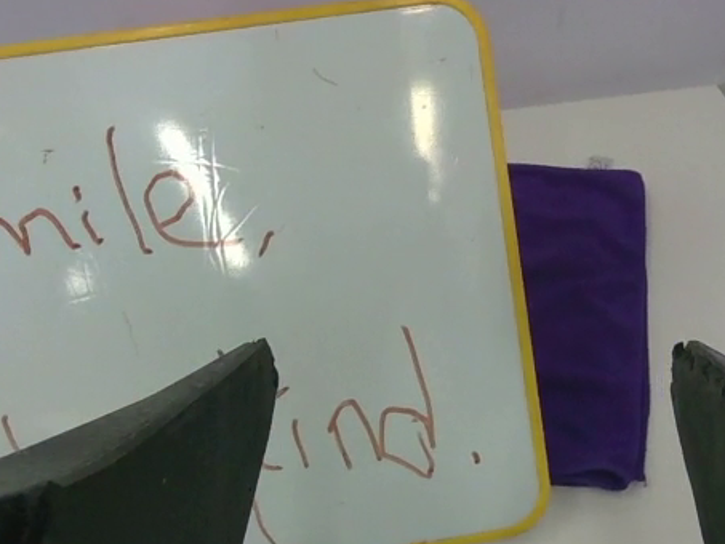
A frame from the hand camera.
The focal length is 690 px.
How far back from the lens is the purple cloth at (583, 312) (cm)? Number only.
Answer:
46.8
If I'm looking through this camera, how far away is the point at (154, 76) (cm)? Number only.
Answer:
33.5
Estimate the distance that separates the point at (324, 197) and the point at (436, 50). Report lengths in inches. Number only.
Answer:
3.4
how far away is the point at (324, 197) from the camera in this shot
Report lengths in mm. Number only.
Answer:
337
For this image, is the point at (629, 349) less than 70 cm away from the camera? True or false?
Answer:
True.
